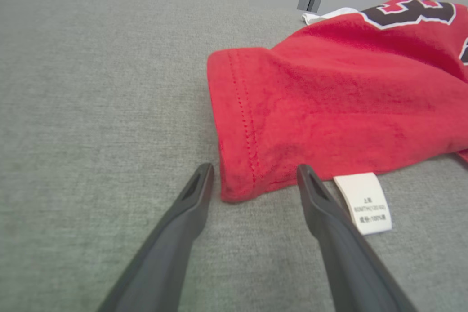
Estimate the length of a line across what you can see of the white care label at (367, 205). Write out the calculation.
True size ≈ 3.2 cm
Edge pixels: (353, 174), (379, 232)
Size in pixels = √((379 − 353)² + (232 − 174)²) = 64 px
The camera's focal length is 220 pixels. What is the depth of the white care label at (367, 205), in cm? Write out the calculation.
Depth = focal length × true size ÷ size in pixels = 220 × 3.2 ÷ 64 = 11.0 cm
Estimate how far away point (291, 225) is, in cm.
10.6
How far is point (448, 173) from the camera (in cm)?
14.7
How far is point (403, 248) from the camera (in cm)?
11.1
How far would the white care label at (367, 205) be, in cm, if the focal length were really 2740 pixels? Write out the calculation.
Depth = focal length × true size ÷ size in pixels = 2740 × 3.2 ÷ 64 = 137.0 cm
